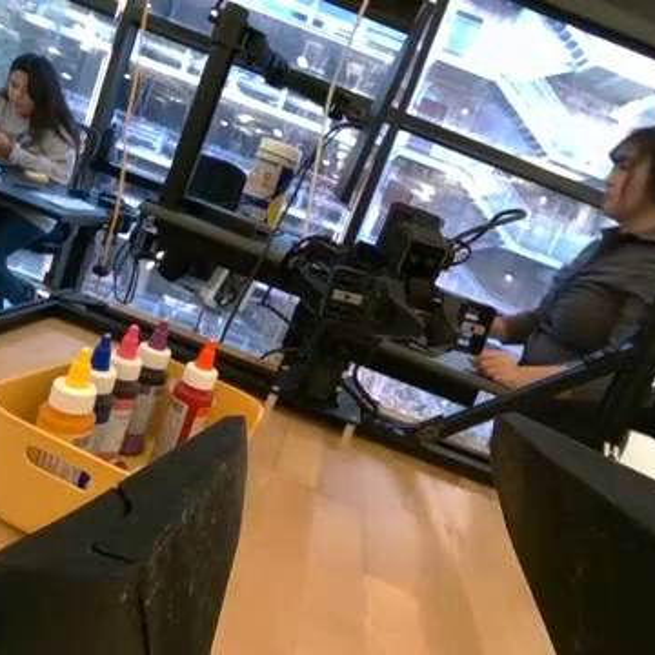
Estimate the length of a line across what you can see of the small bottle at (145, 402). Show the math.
True size ≈ 11.4 cm
Edges: (136, 453), (161, 323)
Apparent size = √((161 - 136)² + (453 - 323)²) = 132 px
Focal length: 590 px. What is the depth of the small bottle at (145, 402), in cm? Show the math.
Depth = focal length × true size / apparent size = 590 × 11.4 / 132 = 51.0 cm
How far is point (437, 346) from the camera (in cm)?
58.7
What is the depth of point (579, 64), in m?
3.17
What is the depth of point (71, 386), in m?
0.37
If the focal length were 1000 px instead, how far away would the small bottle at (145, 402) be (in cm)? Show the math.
Depth = focal length × true size / apparent size = 1000 × 11.4 / 132 = 86.4 cm
